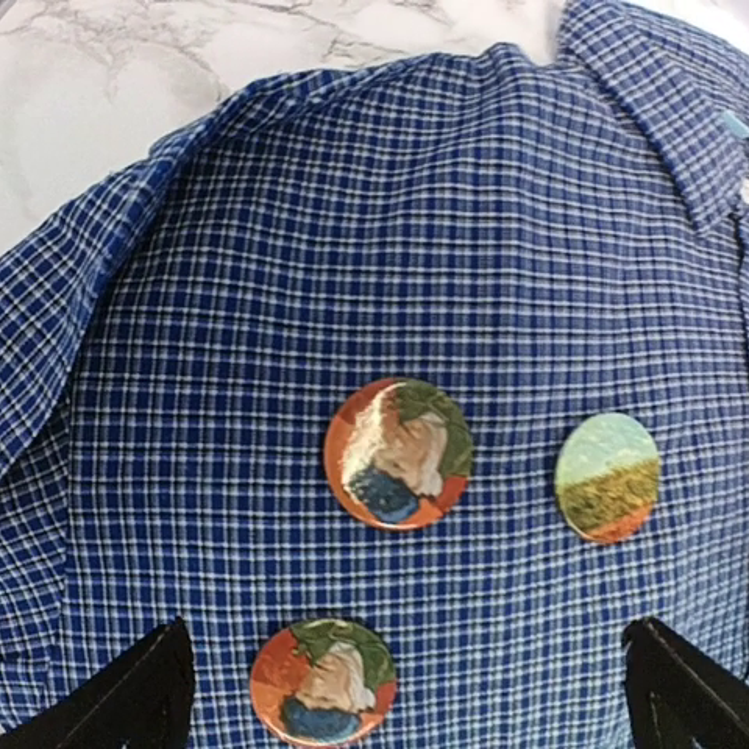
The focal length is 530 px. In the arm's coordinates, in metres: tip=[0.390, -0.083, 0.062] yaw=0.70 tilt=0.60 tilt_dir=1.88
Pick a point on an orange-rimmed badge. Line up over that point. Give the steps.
Orange-rimmed badge: at (398, 445)
Where the gripper would land: (362, 590)
Offset right in the picture: about 0.010 m
Offset up in the picture: about 0.043 m
Picture right, in the arm's axes = (cos(yaw), sin(yaw)) = (cos(0.70), sin(0.70)) = (0.765, 0.644)
Picture up, in the arm's axes = (-sin(yaw), cos(yaw)) = (-0.644, 0.765)
Move = offset right * picture right + offset up * picture up = 0.010 * (0.765, 0.644) + 0.043 * (-0.644, 0.765) = (-0.020, 0.039) m
Target = tip + move = (0.390, -0.083) + (-0.020, 0.039) = (0.370, -0.044) m
Length of the move = sqrt((-0.020)^2 + 0.039^2) = 0.044 m
Lined up already (within 0.02 m)? 0.044 >= 0.02, so no
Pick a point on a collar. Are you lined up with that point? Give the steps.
Collar: at (659, 94)
Where the gripper would land: (362, 590)
Offset right in the picture: about 0.118 m
Offset up in the picture: about 0.178 m
Picture right, in the arm's axes = (cos(yaw), sin(yaw)) = (cos(0.70), sin(0.70)) = (0.765, 0.644)
Picture up, in the arm's axes = (-sin(yaw), cos(yaw)) = (-0.644, 0.765)
Move = offset right * picture right + offset up * picture up = 0.118 * (0.765, 0.644) + 0.178 * (-0.644, 0.765) = (-0.024, 0.212) m
Target = tip + move = (0.390, -0.083) + (-0.024, 0.212) = (0.366, 0.129) m
Length of the move = sqrt((-0.024)^2 + 0.212^2) = 0.213 m
Lined up (within 0.02 m)? 0.213 >= 0.02, so no
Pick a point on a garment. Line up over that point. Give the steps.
Garment: at (515, 234)
Where the gripper would land: (362, 590)
Offset right in the picture: about 0.050 m
Offset up in the picture: about 0.109 m
Picture right, in the arm's axes = (cos(yaw), sin(yaw)) = (cos(0.70), sin(0.70)) = (0.765, 0.644)
Picture up, in the arm's axes = (-sin(yaw), cos(yaw)) = (-0.644, 0.765)
Move = offset right * picture right + offset up * picture up = 0.050 * (0.765, 0.644) + 0.109 * (-0.644, 0.765) = (-0.032, 0.116) m
Target = tip + move = (0.390, -0.083) + (-0.032, 0.116) = (0.358, 0.033) m
Length of the move = sqrt((-0.032)^2 + 0.116^2) = 0.120 m
Lined up already (within 0.02 m)? 0.120 >= 0.02, so no
